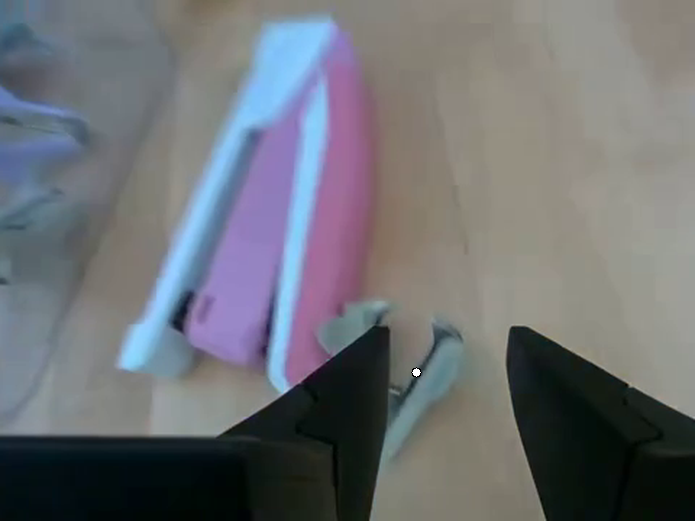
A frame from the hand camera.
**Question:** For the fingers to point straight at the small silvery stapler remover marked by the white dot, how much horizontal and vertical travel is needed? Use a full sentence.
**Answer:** To point right at the small silvery stapler remover marked by the white dot, I need to shift 0.6 centimetres left and 4.2 centimetres down.

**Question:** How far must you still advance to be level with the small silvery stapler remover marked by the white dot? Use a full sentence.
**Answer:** Moving straight along its axis, the tool tip reaches the level of the small silvery stapler remover marked by the white dot after 5.4 centimetres.

